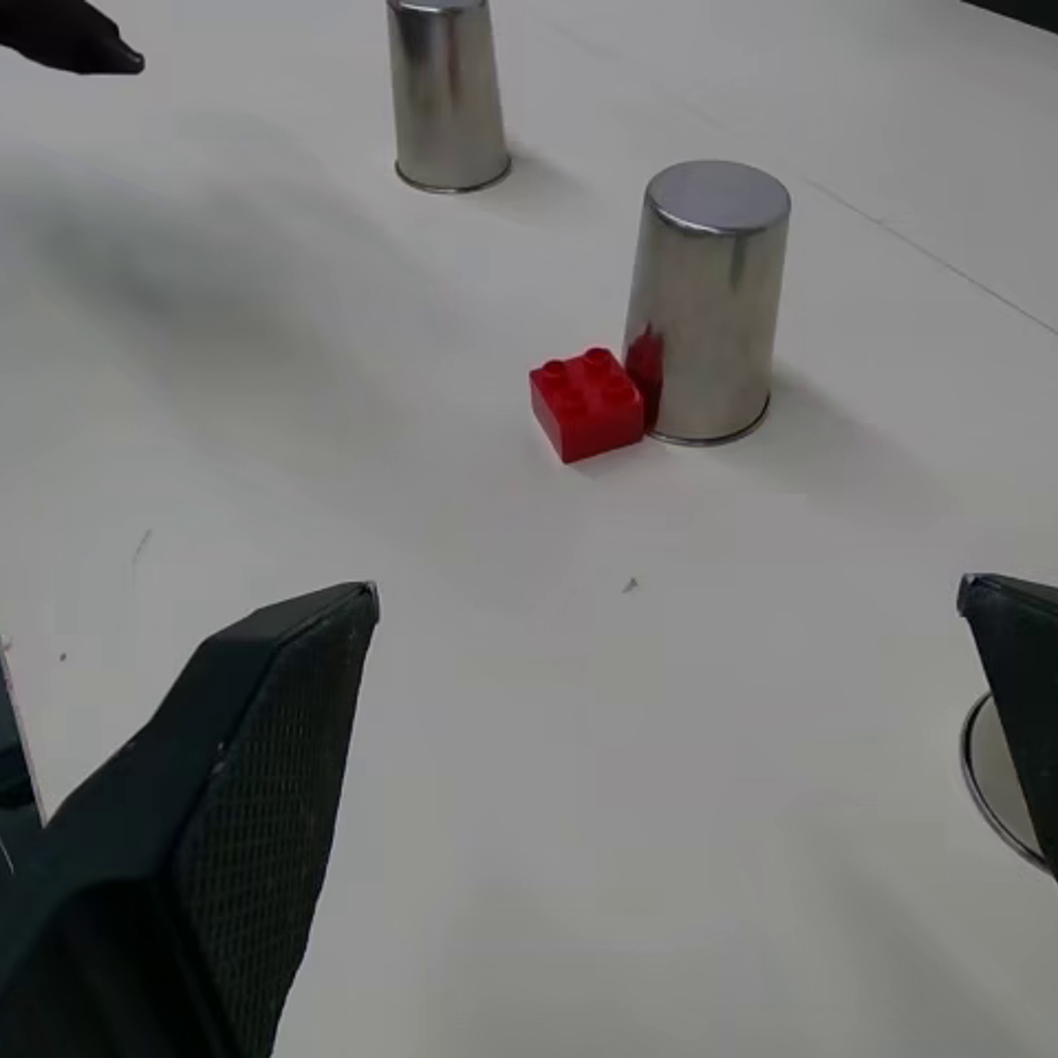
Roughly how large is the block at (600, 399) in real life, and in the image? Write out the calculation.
True size: about 3.4 cm
Edges: (539, 419), (636, 389)
Size in pixels = sqrt((636 - 539)^2 + (419 - 389)^2) = 102 px
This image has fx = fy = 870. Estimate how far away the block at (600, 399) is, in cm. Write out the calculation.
Depth = focal length * true size / size in pixels = 870 * 3.4 / 102 = 29.0 cm
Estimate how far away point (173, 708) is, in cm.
6.9
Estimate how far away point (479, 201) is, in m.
0.41
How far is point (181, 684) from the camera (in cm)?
7.2
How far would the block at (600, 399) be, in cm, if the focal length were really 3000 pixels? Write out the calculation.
Depth = focal length * true size / size in pixels = 3000 * 3.4 / 102 = 100.0 cm
